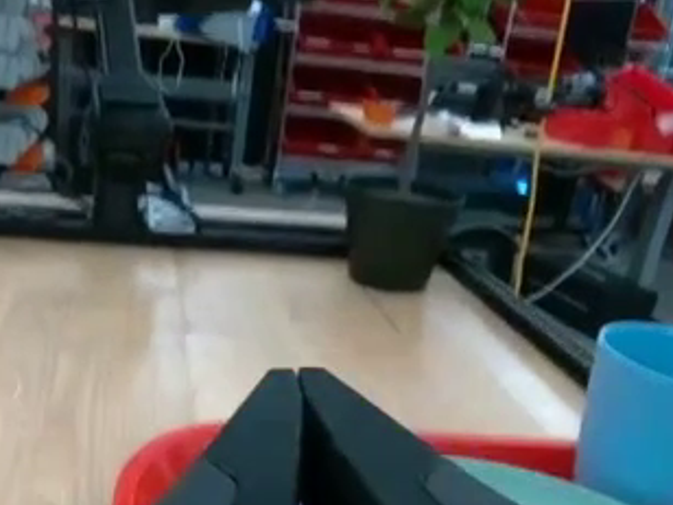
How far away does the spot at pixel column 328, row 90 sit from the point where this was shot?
approximately 4140 mm
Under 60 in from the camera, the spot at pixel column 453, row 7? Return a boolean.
true
